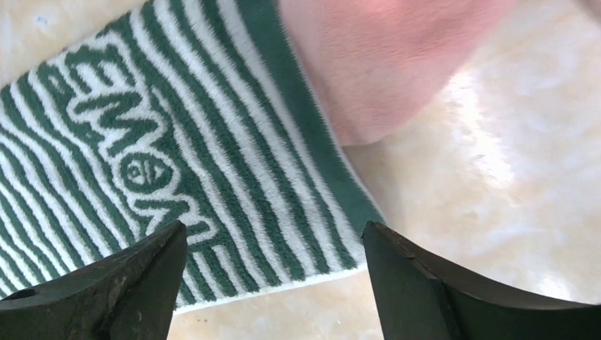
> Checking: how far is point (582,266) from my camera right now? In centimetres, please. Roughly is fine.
18 centimetres
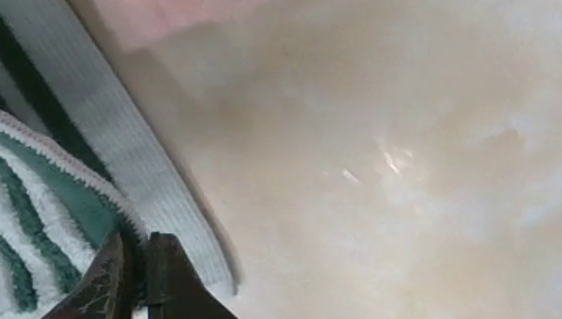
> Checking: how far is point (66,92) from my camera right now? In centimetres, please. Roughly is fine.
18 centimetres
